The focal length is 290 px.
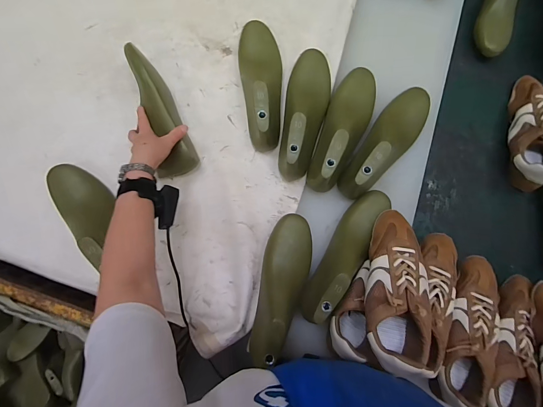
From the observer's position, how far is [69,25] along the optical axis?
2.024ft

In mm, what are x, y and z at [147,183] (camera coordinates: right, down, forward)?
(-191, -31, 442)

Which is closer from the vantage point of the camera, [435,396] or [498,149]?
[435,396]

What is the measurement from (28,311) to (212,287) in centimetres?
33.5

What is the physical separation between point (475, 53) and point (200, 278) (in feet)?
2.666

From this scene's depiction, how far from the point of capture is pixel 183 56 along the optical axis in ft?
2.042

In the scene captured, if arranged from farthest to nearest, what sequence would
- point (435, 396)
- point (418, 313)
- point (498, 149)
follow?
point (498, 149) > point (435, 396) > point (418, 313)

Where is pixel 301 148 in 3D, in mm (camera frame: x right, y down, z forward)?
(52, -96, 501)

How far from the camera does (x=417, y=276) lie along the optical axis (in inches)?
18.04

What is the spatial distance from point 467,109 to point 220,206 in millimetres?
586

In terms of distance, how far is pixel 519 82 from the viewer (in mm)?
671

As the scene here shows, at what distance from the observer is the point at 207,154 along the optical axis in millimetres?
586

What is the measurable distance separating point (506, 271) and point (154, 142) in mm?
767

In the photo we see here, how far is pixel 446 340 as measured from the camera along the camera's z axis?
0.484 m

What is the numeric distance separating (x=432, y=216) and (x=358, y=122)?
0.263 metres

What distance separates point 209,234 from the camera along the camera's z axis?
56.3cm

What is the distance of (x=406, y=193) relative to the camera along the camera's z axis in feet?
1.994

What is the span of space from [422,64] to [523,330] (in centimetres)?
55.8

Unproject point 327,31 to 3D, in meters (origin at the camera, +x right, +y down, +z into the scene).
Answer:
(0.122, -0.374, 0.624)

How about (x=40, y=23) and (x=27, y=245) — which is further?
(x=40, y=23)

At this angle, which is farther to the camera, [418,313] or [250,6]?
[250,6]

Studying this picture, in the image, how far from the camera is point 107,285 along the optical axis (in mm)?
337

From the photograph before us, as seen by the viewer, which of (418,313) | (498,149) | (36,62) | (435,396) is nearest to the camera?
(418,313)
